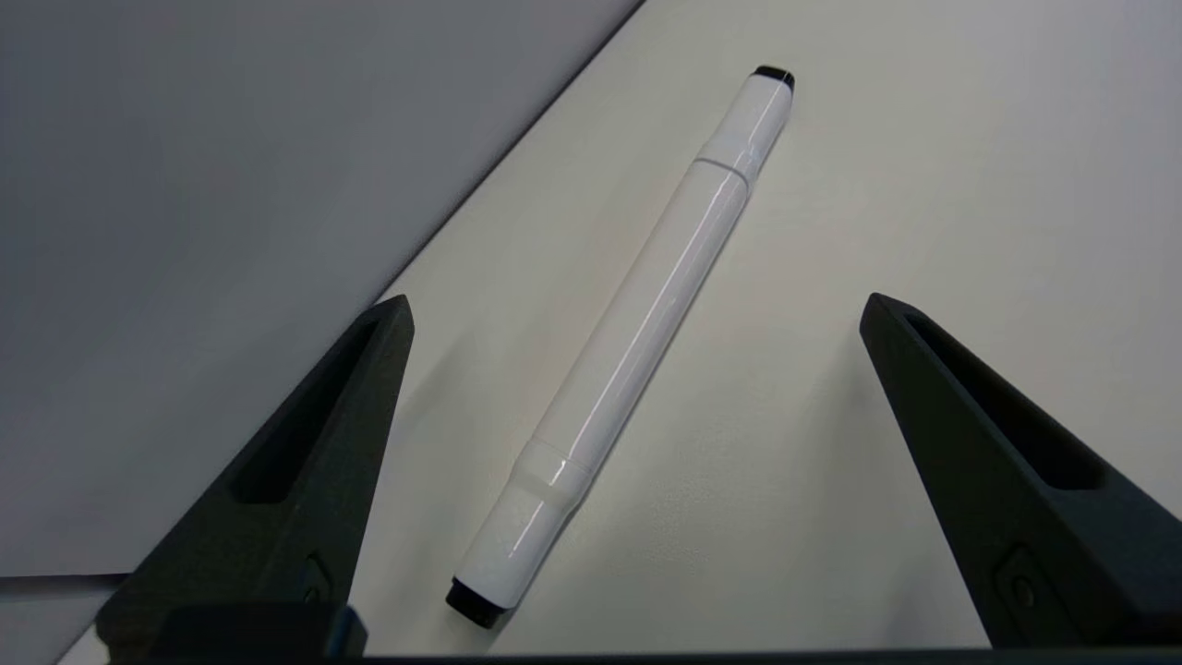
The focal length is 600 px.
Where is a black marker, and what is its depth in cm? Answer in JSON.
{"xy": [637, 343], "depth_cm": 14.0}
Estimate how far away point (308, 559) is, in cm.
7.2
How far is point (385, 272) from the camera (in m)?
0.163
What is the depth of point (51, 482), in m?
0.113
